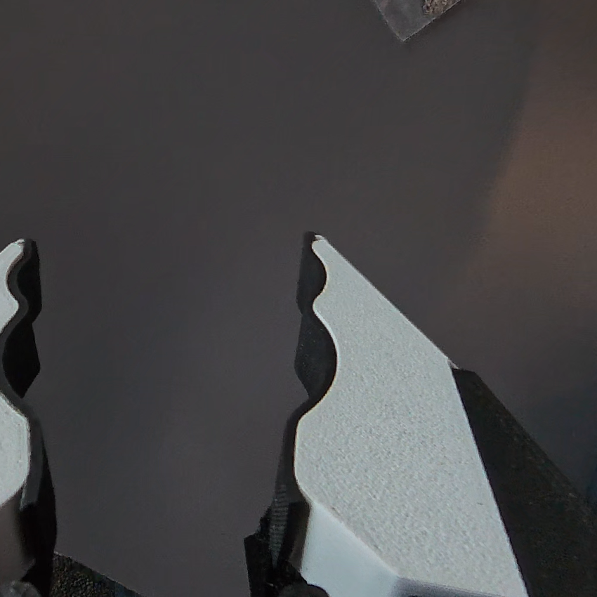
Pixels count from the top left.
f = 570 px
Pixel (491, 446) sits 8.6 centimetres from the camera.
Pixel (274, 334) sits 20.7 centimetres from the camera.
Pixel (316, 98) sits 21.8 centimetres from the camera.
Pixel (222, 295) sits 19.8 centimetres from the camera.
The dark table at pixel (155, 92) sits 18.8 centimetres from the camera.
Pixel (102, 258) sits 17.8 centimetres from the camera.
